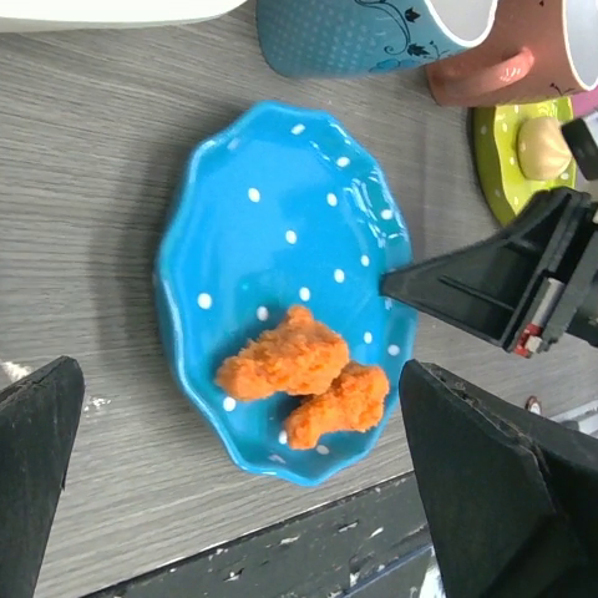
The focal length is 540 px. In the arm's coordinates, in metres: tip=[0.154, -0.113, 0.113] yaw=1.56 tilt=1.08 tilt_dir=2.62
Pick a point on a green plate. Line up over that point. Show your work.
Green plate: at (510, 189)
Spot straight below the gripper: (81, 344)
Offset right in the image ≈ 0.402 m
Offset up in the image ≈ 0.121 m
Image right, in the arm's axes = (cos(yaw), sin(yaw)) = (cos(1.56), sin(1.56)) = (0.011, 1.000)
Image up, in the arm's axes = (-sin(yaw), cos(yaw)) = (-1.000, 0.011)
Move = offset right × image right + offset up × image up = 0.402 × (0.011, 1.000) + 0.121 × (-1.000, 0.011) = (-0.117, 0.403) m
Goal = tip + move = (0.154, -0.113) + (-0.117, 0.403) = (0.037, 0.290) m
Distance to move = √((-0.117)² + 0.403²) = 0.420 m
Lined up before the move (within 0.02 m)? 0.420 ≥ 0.02, so no
